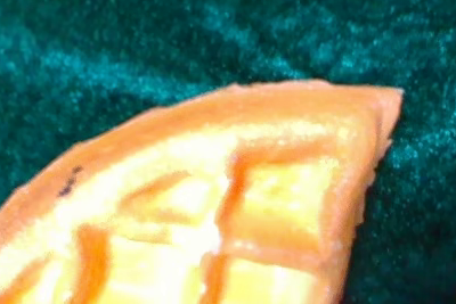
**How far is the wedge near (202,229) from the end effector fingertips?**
9 millimetres

